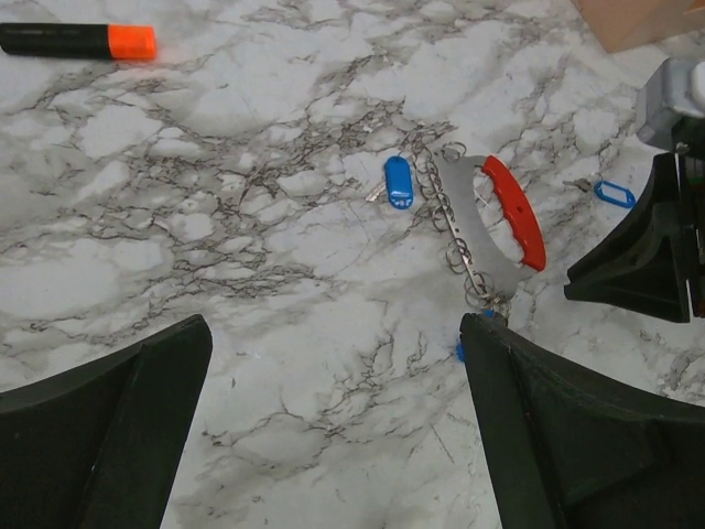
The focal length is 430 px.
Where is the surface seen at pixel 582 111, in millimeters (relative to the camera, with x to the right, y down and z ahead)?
(246, -173, 467)

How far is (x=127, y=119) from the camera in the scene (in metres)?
0.33

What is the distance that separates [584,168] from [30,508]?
492 mm

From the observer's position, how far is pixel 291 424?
293 millimetres

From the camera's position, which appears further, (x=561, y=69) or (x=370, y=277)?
(x=561, y=69)

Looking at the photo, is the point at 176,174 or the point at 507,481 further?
the point at 176,174

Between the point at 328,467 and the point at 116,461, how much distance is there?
0.22m

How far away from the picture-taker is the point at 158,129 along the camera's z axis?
334 millimetres

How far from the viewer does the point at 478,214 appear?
15.27 inches

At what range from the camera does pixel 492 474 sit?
12.0cm

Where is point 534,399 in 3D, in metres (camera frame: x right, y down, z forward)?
(0.038, 0.028, 0.092)

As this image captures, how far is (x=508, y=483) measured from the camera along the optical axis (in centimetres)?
10.8

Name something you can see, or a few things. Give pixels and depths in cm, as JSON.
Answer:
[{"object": "blue tag", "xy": [614, 194], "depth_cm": 43.7}, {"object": "loose blue key", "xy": [398, 182], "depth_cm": 37.0}]

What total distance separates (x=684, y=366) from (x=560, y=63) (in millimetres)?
342

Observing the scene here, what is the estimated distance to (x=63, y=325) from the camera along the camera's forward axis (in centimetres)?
27.6

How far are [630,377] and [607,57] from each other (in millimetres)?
375

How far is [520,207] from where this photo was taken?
1.306ft
